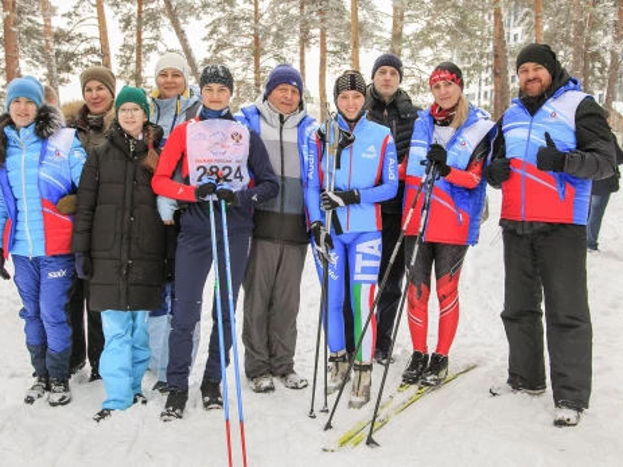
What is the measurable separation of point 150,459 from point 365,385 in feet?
4.71

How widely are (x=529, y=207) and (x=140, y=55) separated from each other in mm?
18003

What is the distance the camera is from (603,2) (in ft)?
69.8

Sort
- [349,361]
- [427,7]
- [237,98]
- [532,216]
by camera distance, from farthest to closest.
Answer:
[237,98] → [427,7] → [349,361] → [532,216]

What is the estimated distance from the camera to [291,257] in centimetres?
398

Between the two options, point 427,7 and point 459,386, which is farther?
point 427,7

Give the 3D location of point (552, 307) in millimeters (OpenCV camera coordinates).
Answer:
(1500, 461, 3431)

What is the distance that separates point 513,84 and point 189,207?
169 ft

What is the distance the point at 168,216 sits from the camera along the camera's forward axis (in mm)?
3571

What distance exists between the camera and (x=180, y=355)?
3555mm

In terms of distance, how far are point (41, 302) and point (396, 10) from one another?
15.4m

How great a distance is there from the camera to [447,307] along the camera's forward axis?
394 cm

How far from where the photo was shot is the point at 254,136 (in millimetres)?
3715

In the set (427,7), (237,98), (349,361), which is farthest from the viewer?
(237,98)

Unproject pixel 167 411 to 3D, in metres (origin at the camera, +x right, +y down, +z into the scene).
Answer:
(-0.91, 1.12, 3.43)

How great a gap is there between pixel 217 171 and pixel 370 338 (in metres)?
1.53

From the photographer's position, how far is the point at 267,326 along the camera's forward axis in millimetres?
4124

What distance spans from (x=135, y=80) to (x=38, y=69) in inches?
399

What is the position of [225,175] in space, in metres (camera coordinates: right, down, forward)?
(-0.57, -0.38, 3.62)

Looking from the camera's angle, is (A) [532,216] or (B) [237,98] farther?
(B) [237,98]

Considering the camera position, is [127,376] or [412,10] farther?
[412,10]

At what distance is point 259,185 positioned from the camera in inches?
144

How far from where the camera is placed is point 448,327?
397 centimetres
